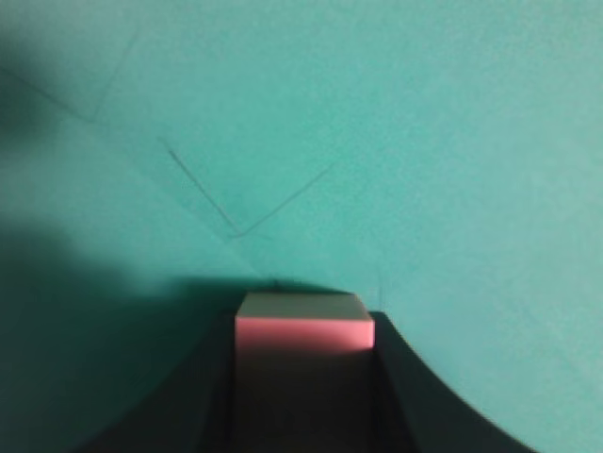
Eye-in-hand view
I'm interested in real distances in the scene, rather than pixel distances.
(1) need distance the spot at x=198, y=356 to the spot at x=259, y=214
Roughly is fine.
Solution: approx. 0.04 metres
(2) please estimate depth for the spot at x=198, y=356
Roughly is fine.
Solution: approx. 0.09 metres
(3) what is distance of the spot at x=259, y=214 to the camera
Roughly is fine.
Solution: approx. 0.12 metres
